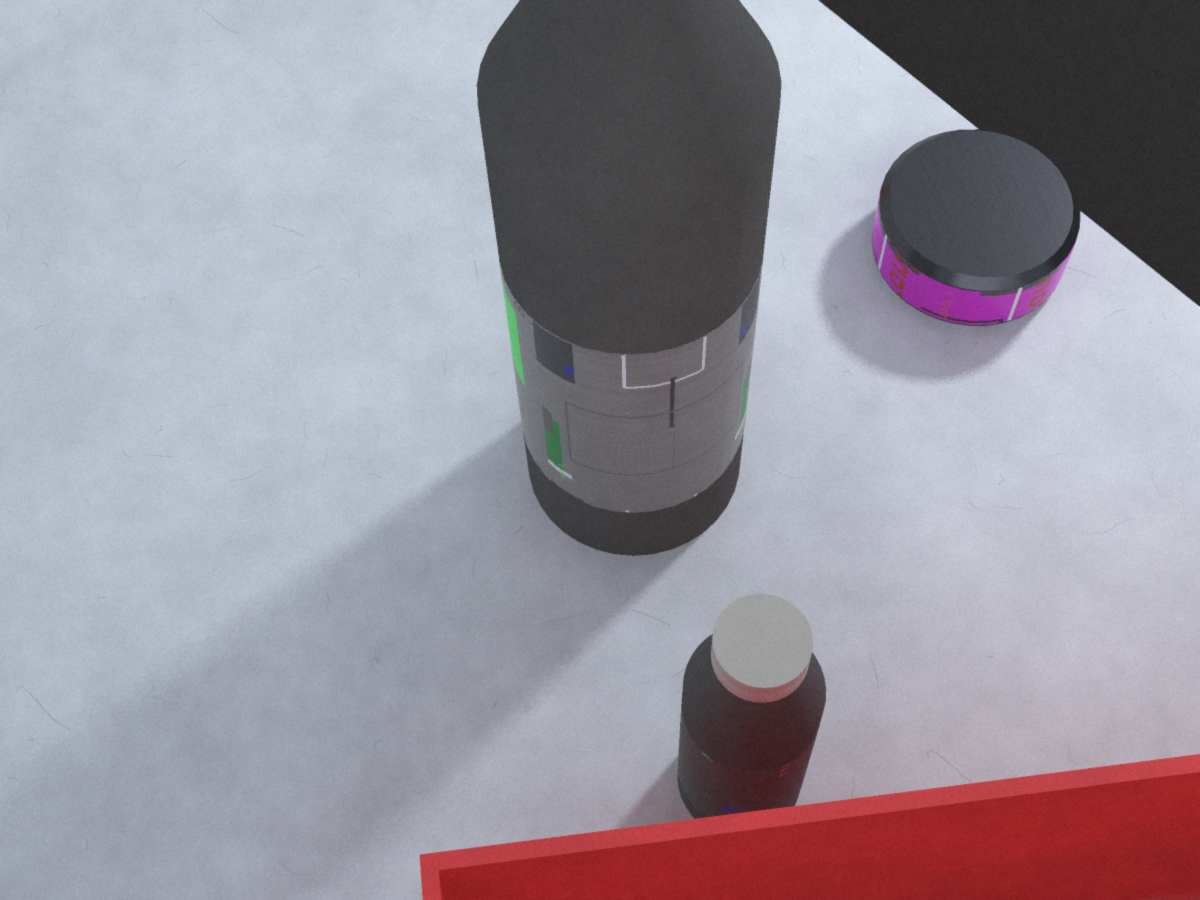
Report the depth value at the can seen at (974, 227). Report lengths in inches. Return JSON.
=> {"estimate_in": 26.8}
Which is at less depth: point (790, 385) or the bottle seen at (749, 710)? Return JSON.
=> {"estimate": "bottle seen at (749, 710)"}
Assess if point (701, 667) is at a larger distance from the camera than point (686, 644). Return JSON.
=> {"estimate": false}
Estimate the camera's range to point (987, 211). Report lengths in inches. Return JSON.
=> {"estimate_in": 26.9}
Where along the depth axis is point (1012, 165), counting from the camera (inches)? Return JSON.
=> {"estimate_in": 27.4}
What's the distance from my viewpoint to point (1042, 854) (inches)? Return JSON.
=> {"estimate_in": 19.5}
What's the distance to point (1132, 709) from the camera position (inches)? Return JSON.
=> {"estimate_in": 24.3}
